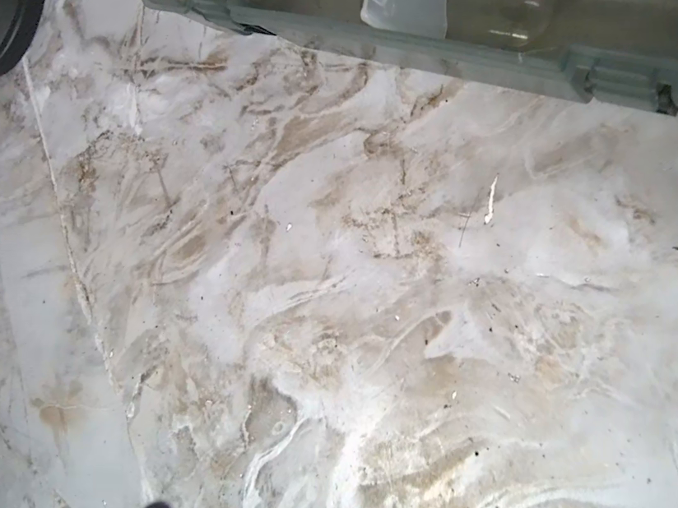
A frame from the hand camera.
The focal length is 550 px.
From where the picture was taken, pixel x=329, y=243 is about 10.7 in away.
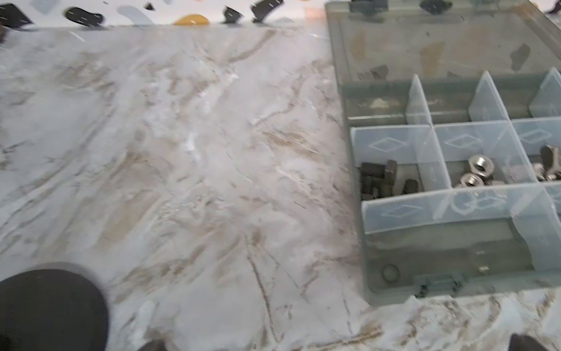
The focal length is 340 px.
From where the picture was taken, pixel x=231, y=155 is about 14.4 in away.
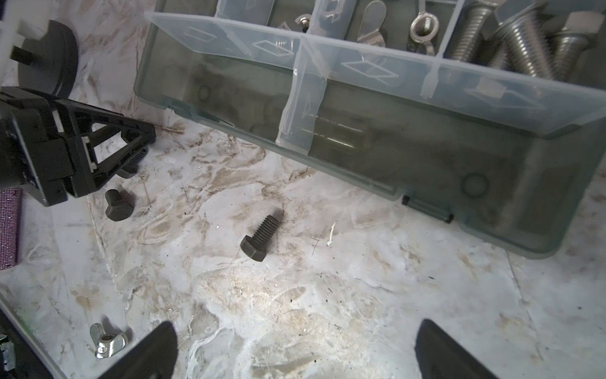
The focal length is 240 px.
From where the picture was taken, pixel x=188, y=96 is about 9.6 in away.
